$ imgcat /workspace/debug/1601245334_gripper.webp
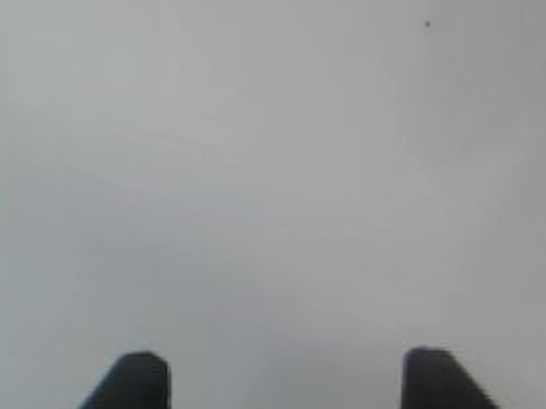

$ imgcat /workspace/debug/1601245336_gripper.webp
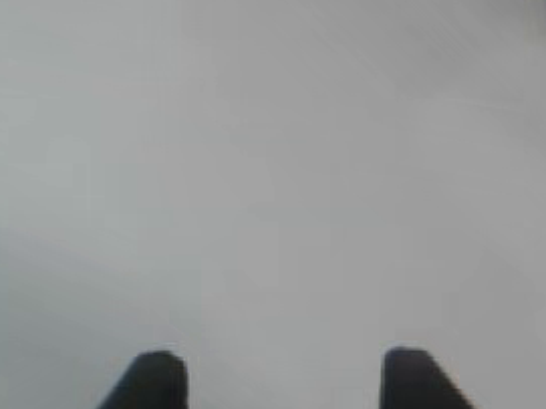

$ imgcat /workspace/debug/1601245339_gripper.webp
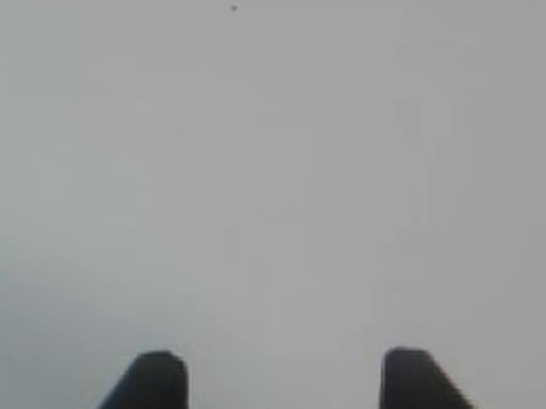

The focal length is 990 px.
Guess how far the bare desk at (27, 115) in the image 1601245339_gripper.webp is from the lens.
13 inches.
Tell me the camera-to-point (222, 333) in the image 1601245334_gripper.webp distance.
Looks like 12 inches.
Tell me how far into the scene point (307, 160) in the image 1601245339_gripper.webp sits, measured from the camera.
Somewhere near 13 inches.
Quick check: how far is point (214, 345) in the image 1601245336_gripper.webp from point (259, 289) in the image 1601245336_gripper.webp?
Around 1 inch, point to point.
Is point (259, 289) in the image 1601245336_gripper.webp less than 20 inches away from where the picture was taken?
Yep
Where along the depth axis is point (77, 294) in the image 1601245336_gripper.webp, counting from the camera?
Close to 12 inches.
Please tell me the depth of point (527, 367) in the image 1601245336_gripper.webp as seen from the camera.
Roughly 14 inches.
